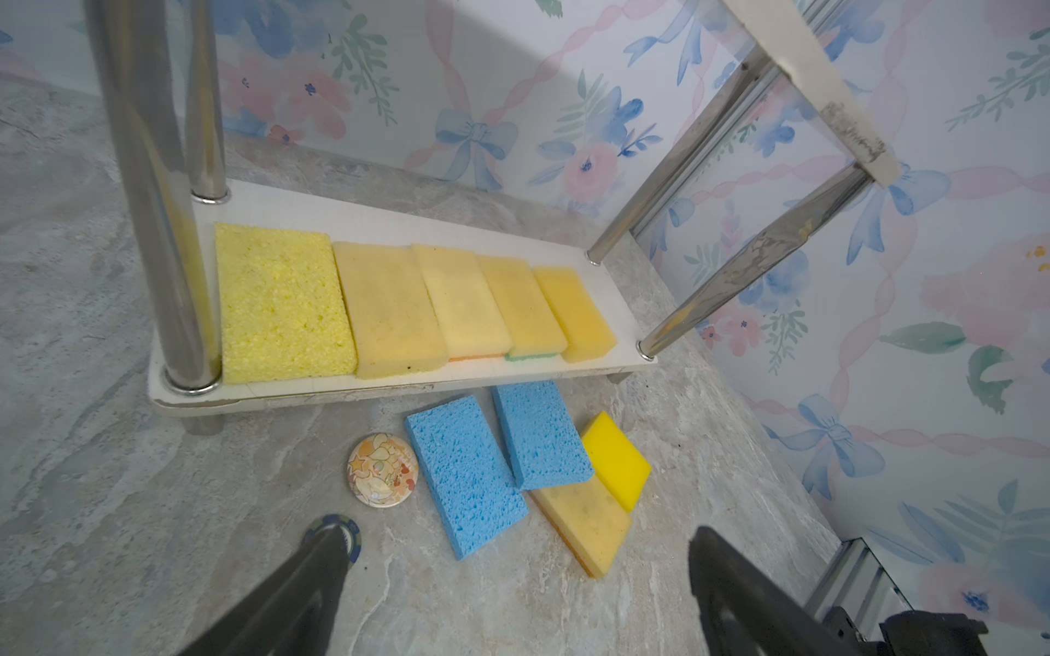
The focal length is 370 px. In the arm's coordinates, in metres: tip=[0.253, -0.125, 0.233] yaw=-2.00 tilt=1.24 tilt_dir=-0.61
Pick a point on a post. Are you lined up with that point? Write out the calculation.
Post: pixel (126, 23)
Where the gripper would land if it went straight down: (351, 638)
Error right in the picture ≈ -0.126 m
Error up in the picture ≈ 0.096 m
Picture right, in the arm's axes = (cos(yaw), sin(yaw)) = (cos(-2.00), sin(-2.00)) = (-0.416, -0.909)
Picture up, in the arm's axes = (-sin(yaw), cos(yaw)) = (0.909, -0.416)
Move = error right · picture right + error up · picture up = -0.126 · (-0.416, -0.909) + 0.096 · (0.909, -0.416) = (0.140, 0.075) m
New position = tip + move = (0.253, -0.125) + (0.140, 0.075) = (0.393, -0.050) m
Distance to move = √(0.140² + 0.075²) = 0.159 m
Lined up (within 0.02 m)? 0.159 ≥ 0.02, so no
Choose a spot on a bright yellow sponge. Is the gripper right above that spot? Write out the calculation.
Bright yellow sponge: pixel (621, 468)
Where the gripper would land if it went straight down: (351, 638)
Error right in the picture ≈ 0.248 m
Error up in the picture ≈ 0.149 m
Picture right, in the arm's axes = (cos(yaw), sin(yaw)) = (cos(-2.00), sin(-2.00)) = (-0.416, -0.909)
Picture up, in the arm's axes = (-sin(yaw), cos(yaw)) = (0.909, -0.416)
Move = error right · picture right + error up · picture up = 0.248 · (-0.416, -0.909) + 0.149 · (0.909, -0.416) = (0.032, -0.287) m
New position = tip + move = (0.253, -0.125) + (0.032, -0.287) = (0.285, -0.412) m
Distance to move = √(0.032² + (-0.287)²) = 0.289 m
Lined up (within 0.02 m)? 0.289 ≥ 0.02, so no
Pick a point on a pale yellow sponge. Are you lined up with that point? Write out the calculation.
Pale yellow sponge: pixel (286, 326)
Where the gripper would land if it went straight down: (351, 638)
Error right in the picture ≈ -0.099 m
Error up in the picture ≈ 0.149 m
Picture right, in the arm's axes = (cos(yaw), sin(yaw)) = (cos(-2.00), sin(-2.00)) = (-0.416, -0.909)
Picture up, in the arm's axes = (-sin(yaw), cos(yaw)) = (0.909, -0.416)
Move = error right · picture right + error up · picture up = -0.099 · (-0.416, -0.909) + 0.149 · (0.909, -0.416) = (0.177, 0.028) m
New position = tip + move = (0.253, -0.125) + (0.177, 0.028) = (0.430, -0.097) m
Distance to move = √(0.177² + 0.028²) = 0.179 m
Lined up (within 0.02 m)? 0.179 ≥ 0.02, so no
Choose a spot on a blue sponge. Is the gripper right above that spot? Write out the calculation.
Blue sponge: pixel (468, 474)
Where the gripper would land if it went straight down: (351, 638)
Error right in the picture ≈ 0.069 m
Error up in the picture ≈ 0.112 m
Picture right, in the arm's axes = (cos(yaw), sin(yaw)) = (cos(-2.00), sin(-2.00)) = (-0.416, -0.909)
Picture up, in the arm's axes = (-sin(yaw), cos(yaw)) = (0.909, -0.416)
Move = error right · picture right + error up · picture up = 0.069 · (-0.416, -0.909) + 0.112 · (0.909, -0.416) = (0.073, -0.109) m
New position = tip + move = (0.253, -0.125) + (0.073, -0.109) = (0.326, -0.234) m
Distance to move = √(0.073² + (-0.109)²) = 0.131 m
Lined up (within 0.02 m)? 0.131 ≥ 0.02, so no
